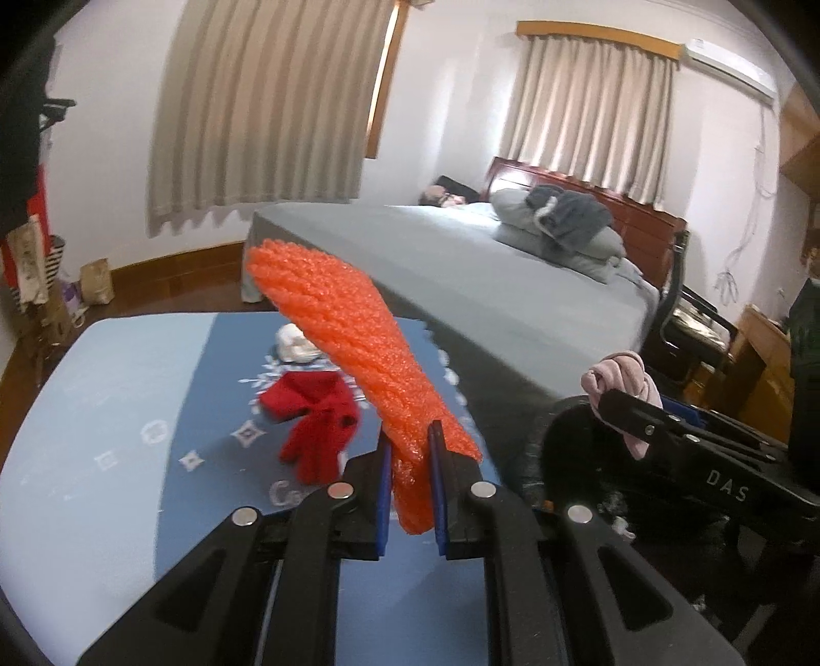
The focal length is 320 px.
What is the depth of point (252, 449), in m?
0.253
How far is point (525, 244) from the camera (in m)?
1.511
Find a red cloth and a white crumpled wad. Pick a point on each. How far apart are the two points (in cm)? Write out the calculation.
Red cloth: pixel (312, 415), depth ≈ 25.9 cm
White crumpled wad: pixel (294, 346), depth ≈ 35.3 cm
Offset across the image ≈ 7.9 cm
Depth offset = 35.3 - 25.9 = 9.4 cm
Total distance = sqrt(offset across the image^2 + depth offset^2) = sqrt(7.9^2 + 9.4^2) = 12.3 cm
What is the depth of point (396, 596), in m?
0.169
